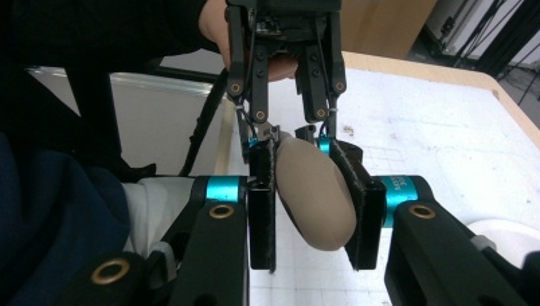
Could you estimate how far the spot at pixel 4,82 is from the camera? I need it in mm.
291 millimeters
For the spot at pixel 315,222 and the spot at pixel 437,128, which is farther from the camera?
the spot at pixel 437,128
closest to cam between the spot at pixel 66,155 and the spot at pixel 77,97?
the spot at pixel 66,155
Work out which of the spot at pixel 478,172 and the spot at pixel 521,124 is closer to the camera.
the spot at pixel 478,172
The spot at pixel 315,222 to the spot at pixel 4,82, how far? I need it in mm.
359 millimeters
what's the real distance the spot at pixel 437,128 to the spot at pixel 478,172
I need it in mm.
94 millimeters
